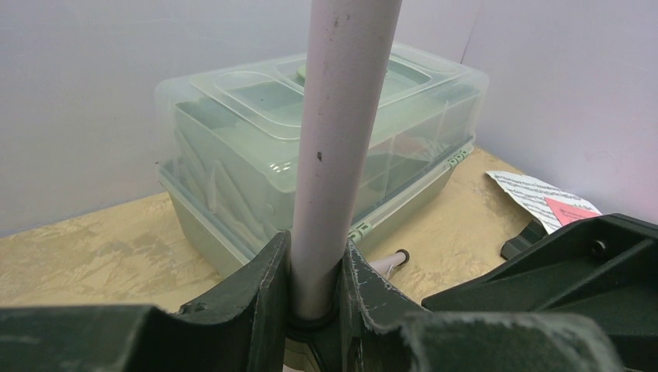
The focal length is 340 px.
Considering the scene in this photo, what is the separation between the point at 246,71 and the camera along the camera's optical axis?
0.354 meters

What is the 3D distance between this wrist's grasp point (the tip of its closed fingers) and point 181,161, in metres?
0.234

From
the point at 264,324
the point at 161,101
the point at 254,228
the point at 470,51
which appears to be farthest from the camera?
the point at 470,51

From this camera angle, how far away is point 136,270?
0.390 metres

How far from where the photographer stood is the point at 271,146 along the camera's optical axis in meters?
0.254

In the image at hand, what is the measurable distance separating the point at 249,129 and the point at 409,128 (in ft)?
0.561

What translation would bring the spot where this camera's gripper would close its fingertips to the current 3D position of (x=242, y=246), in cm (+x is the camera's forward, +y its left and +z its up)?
(14.5, 7.2, -2.7)

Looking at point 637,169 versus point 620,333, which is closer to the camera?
point 620,333

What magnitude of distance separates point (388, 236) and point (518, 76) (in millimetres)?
485

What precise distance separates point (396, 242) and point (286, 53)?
1.084 feet

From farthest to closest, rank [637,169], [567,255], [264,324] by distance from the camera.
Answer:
[637,169], [567,255], [264,324]

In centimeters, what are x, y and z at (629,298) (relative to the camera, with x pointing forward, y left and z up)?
(11.0, -9.9, -3.7)

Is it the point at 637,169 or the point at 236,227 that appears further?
the point at 637,169

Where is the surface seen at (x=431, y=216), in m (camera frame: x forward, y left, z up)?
(0.541, -0.159, -0.047)

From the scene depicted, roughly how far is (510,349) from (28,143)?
49.9 cm

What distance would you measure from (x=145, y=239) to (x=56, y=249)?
3.77 inches

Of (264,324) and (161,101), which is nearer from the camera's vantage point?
(264,324)

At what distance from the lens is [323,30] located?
71 mm

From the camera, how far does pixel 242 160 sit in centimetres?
25.7

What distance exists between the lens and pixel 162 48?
0.405 metres

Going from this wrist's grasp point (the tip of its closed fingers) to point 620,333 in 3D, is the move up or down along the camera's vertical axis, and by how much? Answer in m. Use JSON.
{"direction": "down", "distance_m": 0.018}

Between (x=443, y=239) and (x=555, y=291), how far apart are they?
0.396m

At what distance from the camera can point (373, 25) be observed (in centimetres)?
7.0

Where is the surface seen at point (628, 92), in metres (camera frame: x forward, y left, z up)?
(0.567, -0.504, 0.162)

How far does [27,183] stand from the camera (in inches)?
15.32

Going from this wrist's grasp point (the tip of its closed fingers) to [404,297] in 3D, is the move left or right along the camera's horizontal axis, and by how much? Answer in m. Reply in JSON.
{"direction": "right", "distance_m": 0.025}

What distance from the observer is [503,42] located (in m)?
0.705
